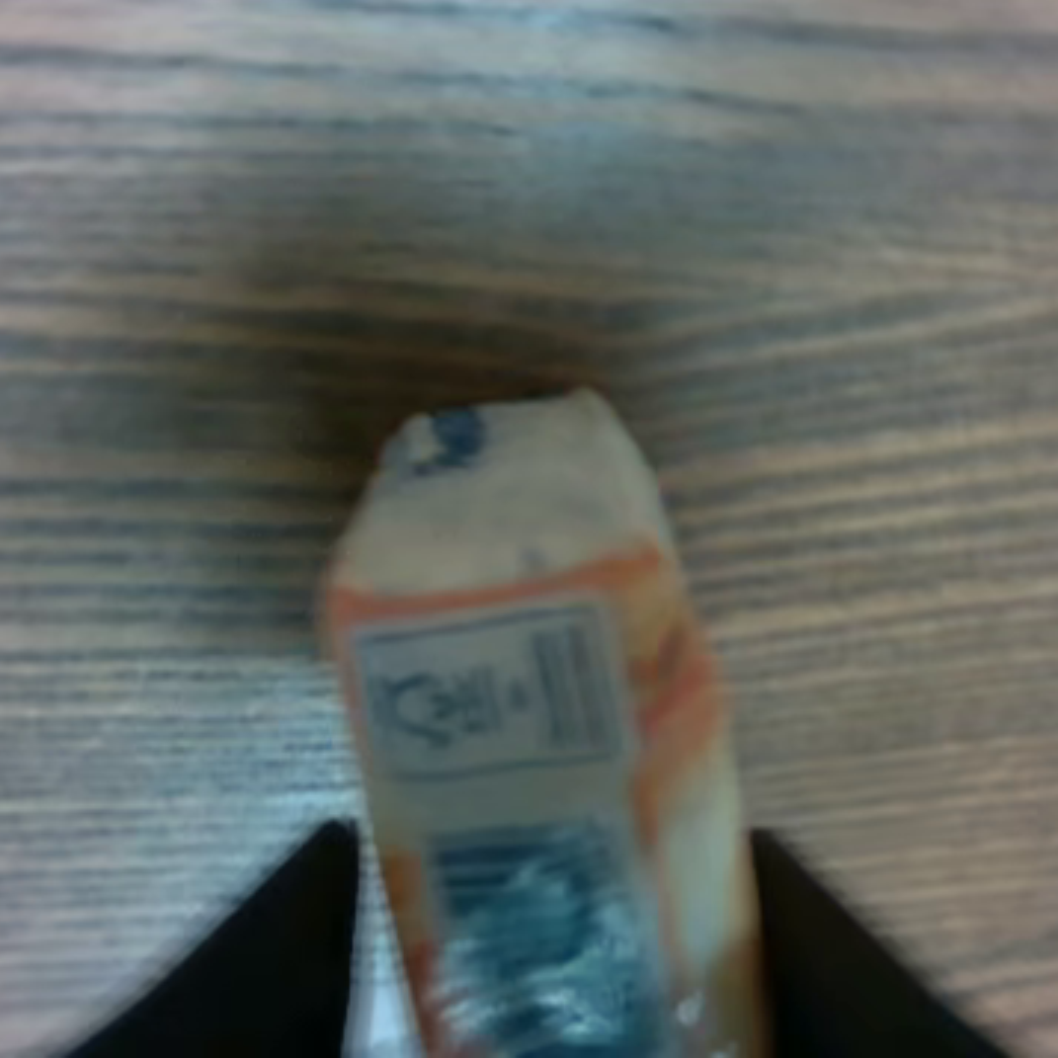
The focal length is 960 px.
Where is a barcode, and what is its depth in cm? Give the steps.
Location: (487, 689)
Endpoints: (365, 707), (621, 677)
Apparent size = √((621 − 365)² + (707 − 677)²) = 258 px
Real size ≈ 1.8 cm
Depth = focal length × real size ÷ apparent size = 960 × 1.8 ÷ 258 = 6.7 cm
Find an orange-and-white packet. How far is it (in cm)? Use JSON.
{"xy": [514, 632], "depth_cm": 6.4}
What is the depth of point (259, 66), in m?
0.099
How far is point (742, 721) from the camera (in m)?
0.125
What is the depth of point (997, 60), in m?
0.106
